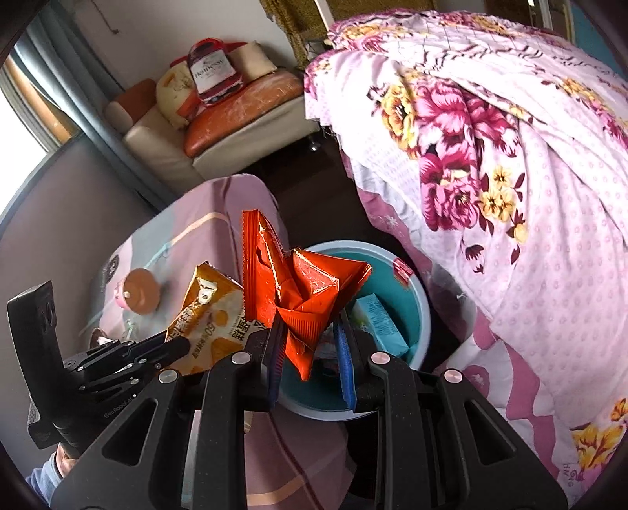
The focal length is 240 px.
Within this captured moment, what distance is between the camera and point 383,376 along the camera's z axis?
0.070 metres

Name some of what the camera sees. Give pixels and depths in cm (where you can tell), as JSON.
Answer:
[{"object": "light blue carton", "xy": [379, 326], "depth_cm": 37.2}, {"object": "crumpled red wrapper", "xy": [302, 286], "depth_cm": 11.4}, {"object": "teal bin", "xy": [408, 298]}, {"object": "orange snack bag", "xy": [208, 314], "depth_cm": 19.4}]

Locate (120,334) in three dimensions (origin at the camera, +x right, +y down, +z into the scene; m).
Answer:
(-0.365, 0.156, 0.336)

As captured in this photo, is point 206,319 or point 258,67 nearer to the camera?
point 206,319

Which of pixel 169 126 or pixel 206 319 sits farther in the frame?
pixel 169 126

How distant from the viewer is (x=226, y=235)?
38.2 centimetres

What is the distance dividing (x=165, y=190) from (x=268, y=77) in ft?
2.699

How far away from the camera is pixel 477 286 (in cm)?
19.4

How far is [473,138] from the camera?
18.3 cm

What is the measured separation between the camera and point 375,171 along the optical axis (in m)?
0.420

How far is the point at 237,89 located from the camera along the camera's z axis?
1041 millimetres

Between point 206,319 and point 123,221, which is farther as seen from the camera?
point 123,221

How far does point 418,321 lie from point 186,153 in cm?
117.9

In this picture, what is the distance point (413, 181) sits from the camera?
0.310 meters

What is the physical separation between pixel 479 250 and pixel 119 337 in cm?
57.6

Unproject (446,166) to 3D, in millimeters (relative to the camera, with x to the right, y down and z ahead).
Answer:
(147, -94, 219)

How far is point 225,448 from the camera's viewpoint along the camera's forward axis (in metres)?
0.041

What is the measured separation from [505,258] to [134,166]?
1.289 meters
